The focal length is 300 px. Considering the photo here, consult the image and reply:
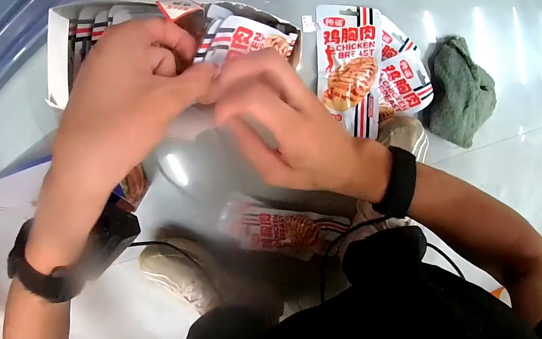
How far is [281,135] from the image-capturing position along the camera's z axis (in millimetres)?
193

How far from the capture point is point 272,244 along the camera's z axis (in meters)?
0.451

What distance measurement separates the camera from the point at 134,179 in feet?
1.198

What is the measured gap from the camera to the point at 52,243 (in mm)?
128

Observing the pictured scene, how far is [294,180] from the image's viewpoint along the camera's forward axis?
22.7 cm

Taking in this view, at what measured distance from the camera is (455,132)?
0.352 meters

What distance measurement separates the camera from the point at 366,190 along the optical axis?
0.795 feet

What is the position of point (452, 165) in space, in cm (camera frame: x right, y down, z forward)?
(30.0, -1.8, 42.3)

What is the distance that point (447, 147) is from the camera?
417 millimetres

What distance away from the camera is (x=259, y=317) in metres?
0.427
